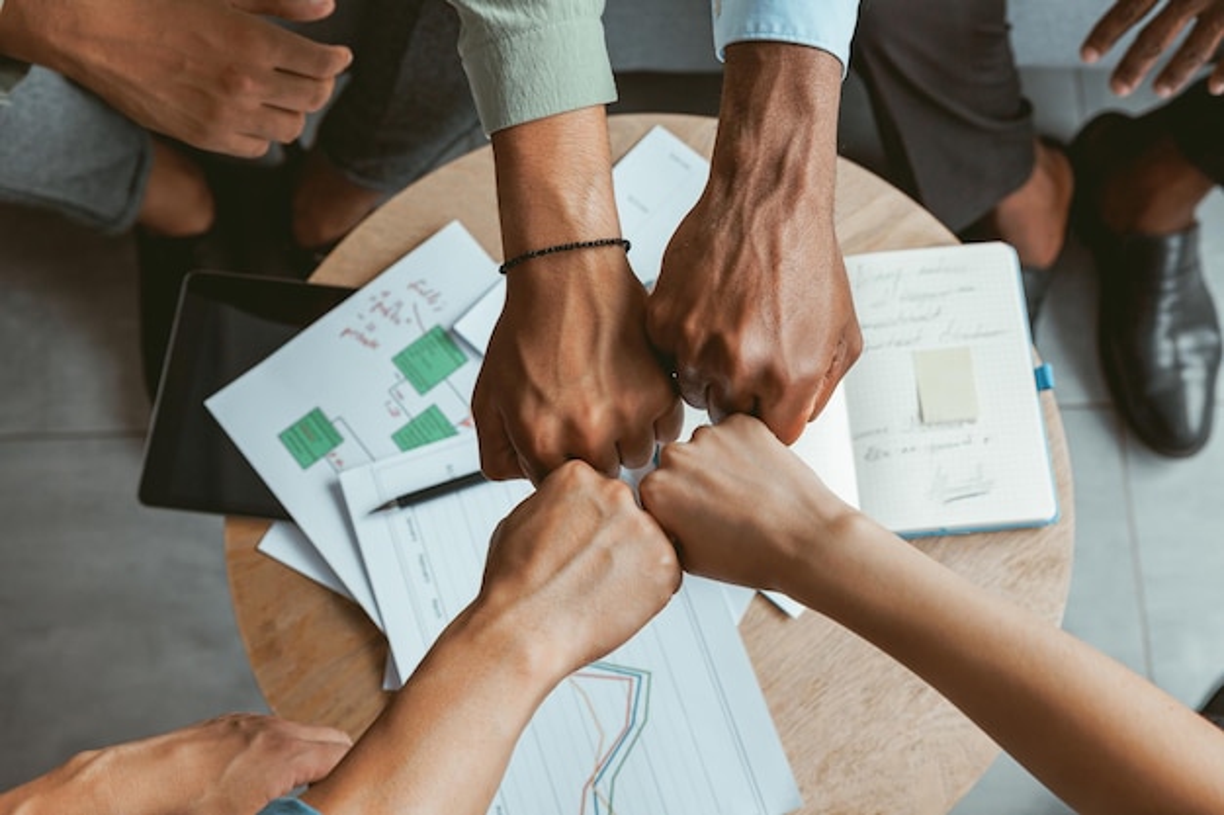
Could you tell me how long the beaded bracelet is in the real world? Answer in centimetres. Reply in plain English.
Measured along its longest side, the beaded bracelet is about 7.6cm.
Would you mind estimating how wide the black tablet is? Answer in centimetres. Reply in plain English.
The span of the black tablet from edge to edge is 16.5cm.
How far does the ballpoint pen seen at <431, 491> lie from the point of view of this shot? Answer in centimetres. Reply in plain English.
The distance between the lens and the ballpoint pen seen at <431, 491> is 102.9cm.
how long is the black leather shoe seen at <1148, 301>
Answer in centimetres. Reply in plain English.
Measured end to end, the black leather shoe seen at <1148, 301> is approximately 31.7cm.
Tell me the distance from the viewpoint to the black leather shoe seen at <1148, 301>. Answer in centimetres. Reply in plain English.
Along the camera's viewing axis, the black leather shoe seen at <1148, 301> is 146.5cm out.
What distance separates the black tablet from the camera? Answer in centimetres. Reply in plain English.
Looking through the camera, the black tablet is about 108.1cm away.
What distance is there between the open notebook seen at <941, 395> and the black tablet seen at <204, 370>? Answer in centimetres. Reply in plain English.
From the open notebook seen at <941, 395> to the black tablet seen at <204, 370> it is 49.3cm.
